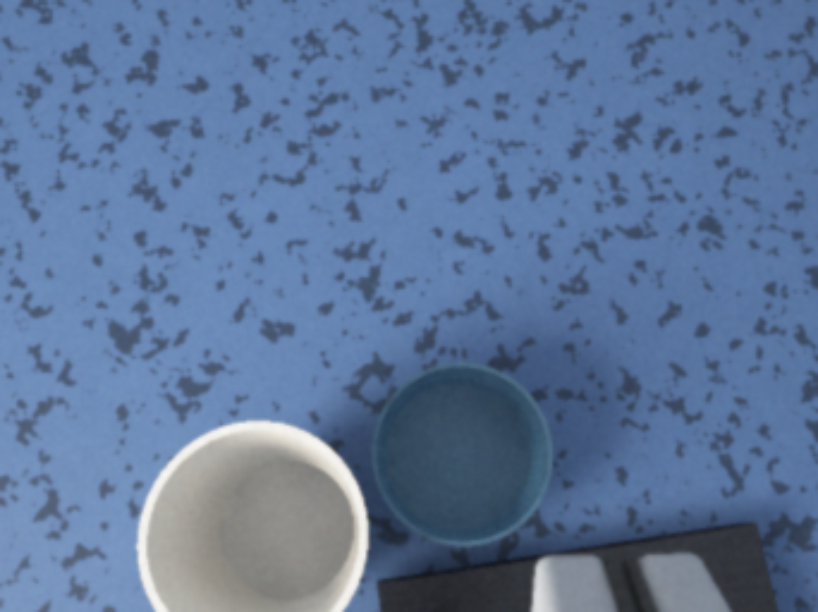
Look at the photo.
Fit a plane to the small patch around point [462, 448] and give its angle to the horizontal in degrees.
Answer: Around 0°
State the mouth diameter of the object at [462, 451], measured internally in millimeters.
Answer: Around 60 mm
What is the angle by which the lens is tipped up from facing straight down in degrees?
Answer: Around 15°
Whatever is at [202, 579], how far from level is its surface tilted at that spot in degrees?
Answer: Around 84°
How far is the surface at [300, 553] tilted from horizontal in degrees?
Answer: Around 0°
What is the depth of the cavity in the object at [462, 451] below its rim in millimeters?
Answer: Around 21 mm
